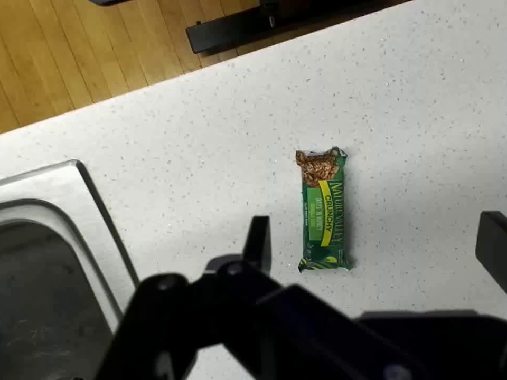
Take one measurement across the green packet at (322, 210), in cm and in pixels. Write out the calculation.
Physical span: about 11.6 cm
Opposite edges: (319, 152), (325, 268)
Apparent span = sqrt((325 - 319)^2 + (268 - 152)^2) = 116 px
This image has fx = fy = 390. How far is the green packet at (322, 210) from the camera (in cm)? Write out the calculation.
Depth = focal length * physical span / apparent span = 390 * 11.6 / 116 = 39.0 cm
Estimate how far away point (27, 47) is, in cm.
113.4
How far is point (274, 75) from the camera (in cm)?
36.7
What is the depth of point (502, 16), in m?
0.37
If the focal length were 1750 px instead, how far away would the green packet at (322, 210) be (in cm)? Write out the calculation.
Depth = focal length * physical span / apparent span = 1750 * 11.6 / 116 = 175.0 cm
